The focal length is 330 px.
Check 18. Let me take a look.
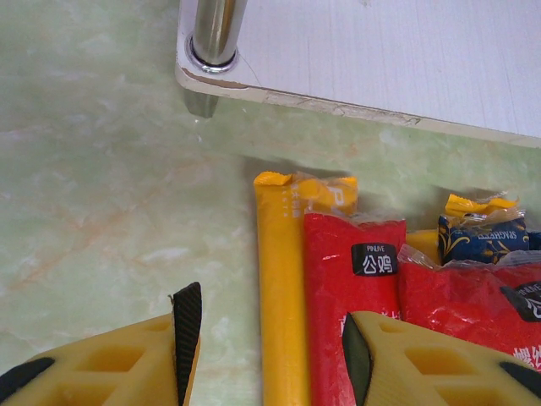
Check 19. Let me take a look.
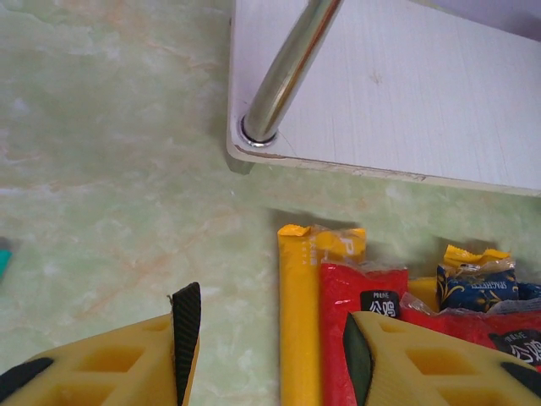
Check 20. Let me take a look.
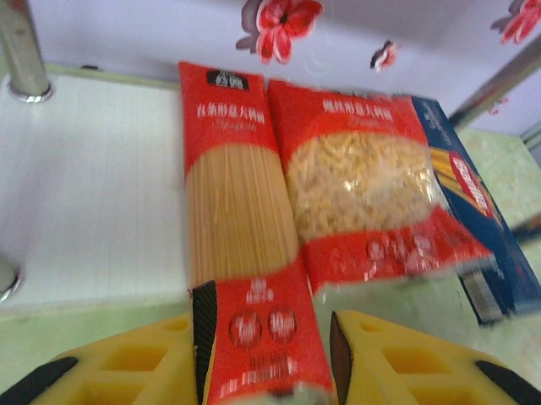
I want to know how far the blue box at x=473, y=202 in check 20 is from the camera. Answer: 13.3 in.
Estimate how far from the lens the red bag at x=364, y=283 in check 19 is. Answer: 9.8 in.
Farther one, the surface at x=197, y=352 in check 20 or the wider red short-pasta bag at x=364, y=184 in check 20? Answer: The wider red short-pasta bag at x=364, y=184 in check 20.
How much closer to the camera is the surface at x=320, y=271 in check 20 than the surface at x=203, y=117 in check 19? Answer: 2.2 in.
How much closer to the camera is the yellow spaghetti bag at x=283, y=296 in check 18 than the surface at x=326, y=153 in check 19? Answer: 1.6 in.
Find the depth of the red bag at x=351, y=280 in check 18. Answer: 8.0 in.
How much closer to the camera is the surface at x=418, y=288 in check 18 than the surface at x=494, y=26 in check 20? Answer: 9.1 in.
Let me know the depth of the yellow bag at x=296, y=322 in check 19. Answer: 9.9 in.
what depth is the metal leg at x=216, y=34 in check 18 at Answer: 6.7 in.
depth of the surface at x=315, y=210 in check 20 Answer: 10.9 in.
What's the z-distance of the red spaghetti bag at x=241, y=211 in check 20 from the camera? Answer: 9.9 in.
